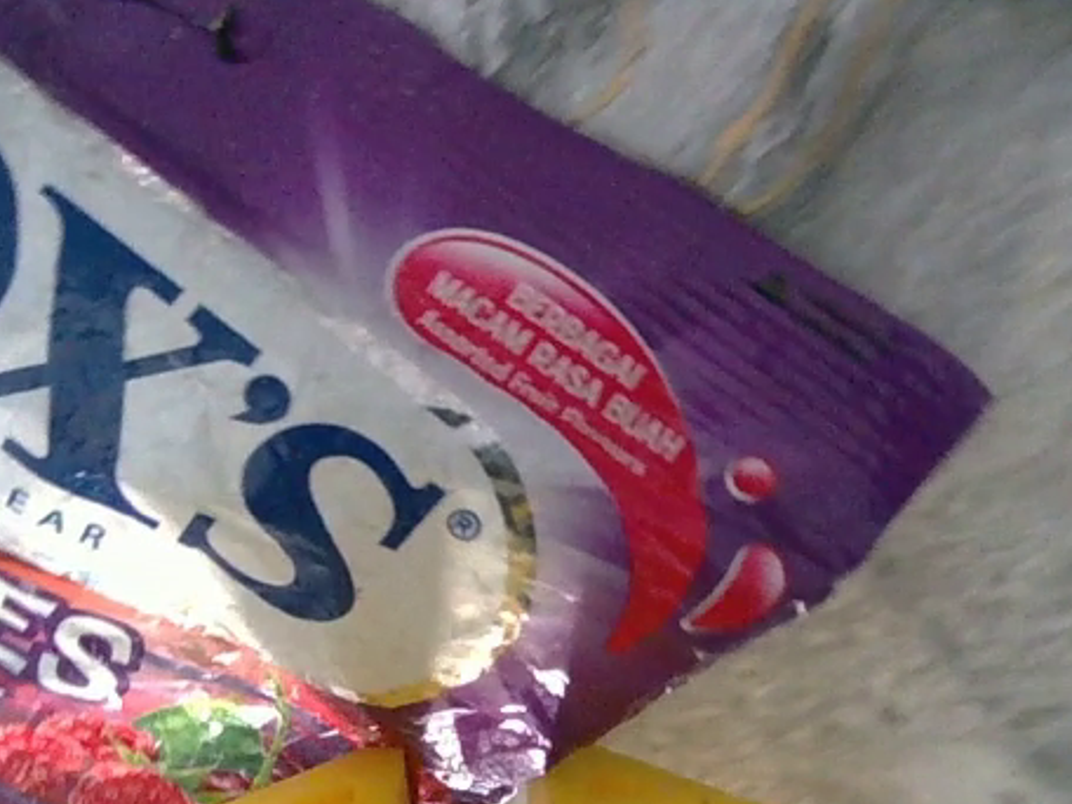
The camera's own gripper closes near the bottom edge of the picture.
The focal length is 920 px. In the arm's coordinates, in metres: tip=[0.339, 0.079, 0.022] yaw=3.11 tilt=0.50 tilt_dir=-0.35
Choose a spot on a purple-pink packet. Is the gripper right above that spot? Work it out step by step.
Purple-pink packet: pixel (182, 370)
Where the gripper would land: (474, 788)
Error right in the picture ≈ -0.022 m
Error up in the picture ≈ 0.043 m
Picture right, in the arm's axes = (cos(yaw), sin(yaw)) = (cos(3.11), sin(3.11)) = (-1.000, 0.032)
Picture up, in the arm's axes = (-sin(yaw), cos(yaw)) = (-0.032, -1.000)
Move = error right × picture right + error up × picture up = -0.022 × (-1.000, 0.032) + 0.043 × (-0.032, -1.000) = (0.021, -0.044) m
Goal = tip + move = (0.339, 0.079) + (0.021, -0.044) = (0.360, 0.035) m
Length of the move = √(0.021² + (-0.044)²) = 0.049 m
Lined up (within 0.02 m)? 0.049 ≥ 0.02, so no
